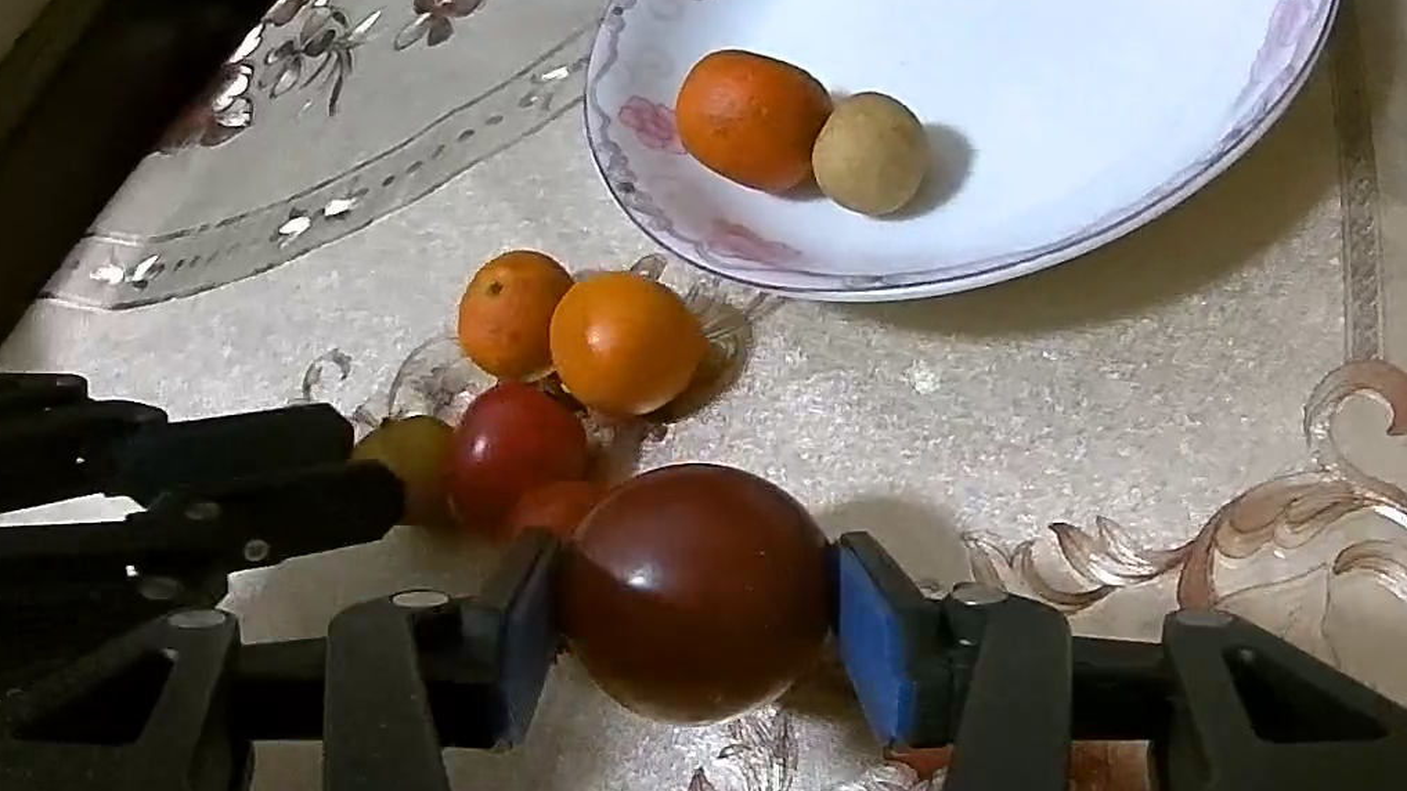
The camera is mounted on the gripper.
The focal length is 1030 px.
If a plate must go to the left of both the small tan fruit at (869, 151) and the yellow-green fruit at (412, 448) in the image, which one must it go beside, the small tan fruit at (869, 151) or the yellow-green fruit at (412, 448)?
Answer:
The yellow-green fruit.
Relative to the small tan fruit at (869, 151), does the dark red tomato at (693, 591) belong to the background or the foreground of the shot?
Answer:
The foreground.
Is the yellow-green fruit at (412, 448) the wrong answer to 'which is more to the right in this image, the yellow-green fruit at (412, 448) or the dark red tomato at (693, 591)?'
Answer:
Yes.
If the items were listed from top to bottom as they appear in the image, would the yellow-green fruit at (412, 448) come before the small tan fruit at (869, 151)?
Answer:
No.
